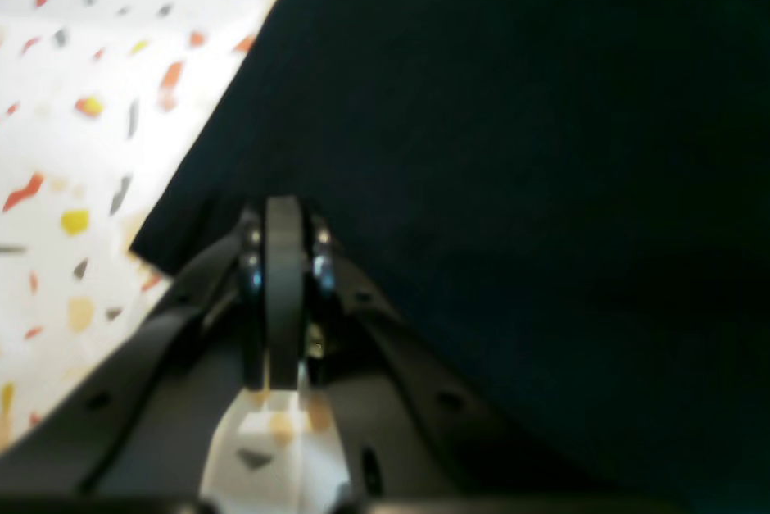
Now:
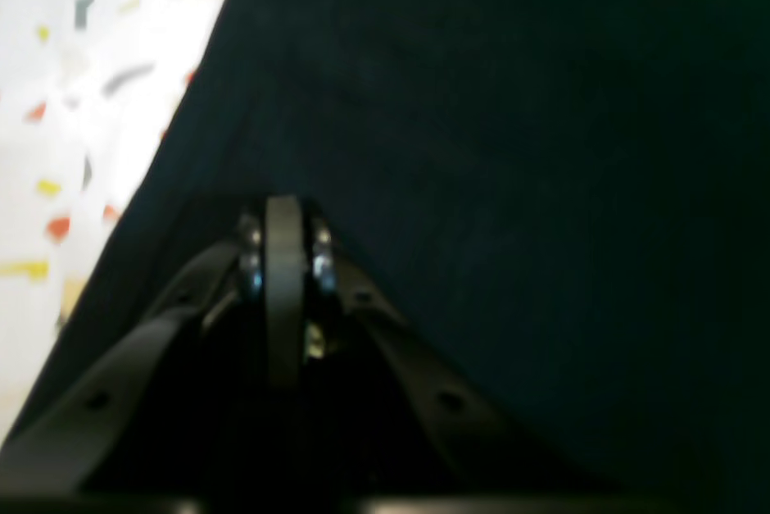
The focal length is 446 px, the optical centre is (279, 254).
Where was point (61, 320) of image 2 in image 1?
hidden
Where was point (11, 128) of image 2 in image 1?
[222, 60]
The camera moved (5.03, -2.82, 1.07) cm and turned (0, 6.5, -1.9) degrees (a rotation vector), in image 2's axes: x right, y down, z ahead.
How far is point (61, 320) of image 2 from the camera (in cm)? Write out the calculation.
In image 1: hidden, so can't triangulate
Depth: about 12.4 cm
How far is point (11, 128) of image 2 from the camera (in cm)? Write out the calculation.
In image 1: (222, 60)
Lens distortion: small
Without the rotation = (222, 60) rotated by (0, -6.5, 1.9) degrees = (176, 53)
Disparity in x = 176 - 11 = 165 px
Pixels from centre = 176 - 279 = -103 px
Depth = (focal length * move right - pixels from centre * move ahead) / disparity = (446 * 5.03 - (-103) * 1.07) / 165 = (2243.38 - (-110.21)) / 165 = 2353.59 / 165 = 14.3 cm
